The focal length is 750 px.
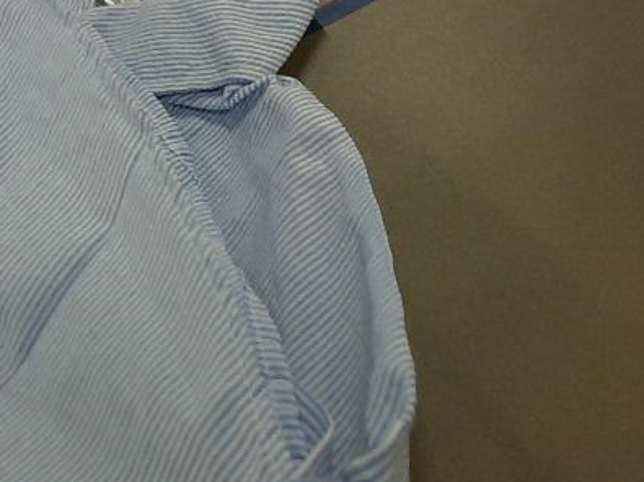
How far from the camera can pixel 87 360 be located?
23.7cm

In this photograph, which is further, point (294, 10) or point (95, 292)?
point (294, 10)

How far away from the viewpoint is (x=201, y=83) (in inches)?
11.31

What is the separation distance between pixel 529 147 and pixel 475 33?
5.3 centimetres

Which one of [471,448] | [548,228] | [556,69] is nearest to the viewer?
[471,448]

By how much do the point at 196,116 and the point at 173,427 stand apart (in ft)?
0.412

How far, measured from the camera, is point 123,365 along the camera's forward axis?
23.1 cm

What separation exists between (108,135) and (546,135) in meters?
0.155

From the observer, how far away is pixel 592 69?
0.917 ft

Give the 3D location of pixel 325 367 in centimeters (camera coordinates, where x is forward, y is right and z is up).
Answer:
(23.8, 0.1, -3.9)

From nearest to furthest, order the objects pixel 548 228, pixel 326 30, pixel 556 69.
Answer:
pixel 548 228 → pixel 556 69 → pixel 326 30

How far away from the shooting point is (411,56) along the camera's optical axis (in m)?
0.293

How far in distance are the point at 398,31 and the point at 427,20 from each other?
0.012 meters

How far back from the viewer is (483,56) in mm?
288

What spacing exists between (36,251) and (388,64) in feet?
0.489

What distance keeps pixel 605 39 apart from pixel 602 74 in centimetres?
1.5

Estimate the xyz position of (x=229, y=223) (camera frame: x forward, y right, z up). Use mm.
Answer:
(276, -34, 6)

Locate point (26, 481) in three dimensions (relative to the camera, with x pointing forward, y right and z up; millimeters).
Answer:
(236, -93, -76)

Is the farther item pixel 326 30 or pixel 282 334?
pixel 326 30

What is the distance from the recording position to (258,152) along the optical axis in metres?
0.277

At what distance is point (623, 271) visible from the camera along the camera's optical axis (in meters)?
0.252

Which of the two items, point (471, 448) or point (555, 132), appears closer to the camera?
point (471, 448)

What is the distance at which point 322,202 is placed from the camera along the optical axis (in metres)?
0.251
